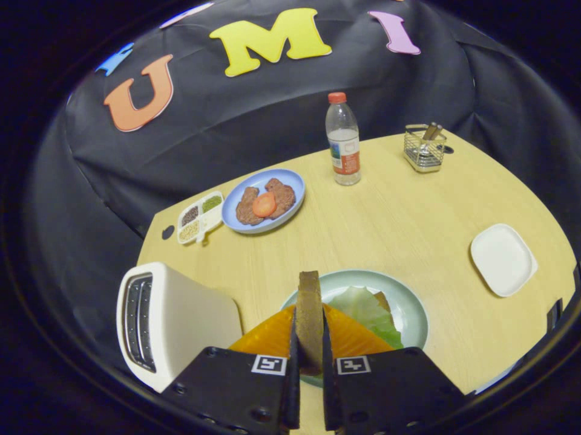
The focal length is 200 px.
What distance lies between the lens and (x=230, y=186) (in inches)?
22.72

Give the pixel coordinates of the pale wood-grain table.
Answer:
(405, 211)

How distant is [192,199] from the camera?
61.2cm

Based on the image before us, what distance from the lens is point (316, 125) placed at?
0.62 meters

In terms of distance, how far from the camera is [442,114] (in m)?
0.56

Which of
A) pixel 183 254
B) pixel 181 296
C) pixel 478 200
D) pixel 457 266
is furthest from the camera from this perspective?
pixel 183 254

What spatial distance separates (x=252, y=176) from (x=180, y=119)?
390 millimetres

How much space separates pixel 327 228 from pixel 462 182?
369 millimetres

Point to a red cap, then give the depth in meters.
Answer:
[337,98], 0.277 meters

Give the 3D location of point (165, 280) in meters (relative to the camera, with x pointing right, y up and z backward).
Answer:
(-0.136, -0.074, -0.165)

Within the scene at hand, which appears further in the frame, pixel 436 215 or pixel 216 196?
pixel 216 196

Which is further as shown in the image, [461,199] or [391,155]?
[391,155]

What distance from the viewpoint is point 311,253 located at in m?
0.33

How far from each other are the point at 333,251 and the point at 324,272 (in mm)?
47

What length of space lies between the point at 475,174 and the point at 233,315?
0.65m

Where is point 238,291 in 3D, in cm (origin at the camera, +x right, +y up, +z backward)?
(-9.4, -14.7, -31.0)

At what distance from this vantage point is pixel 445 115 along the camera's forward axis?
552mm

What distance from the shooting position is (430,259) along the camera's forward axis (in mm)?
242

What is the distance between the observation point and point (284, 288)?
0.957 feet
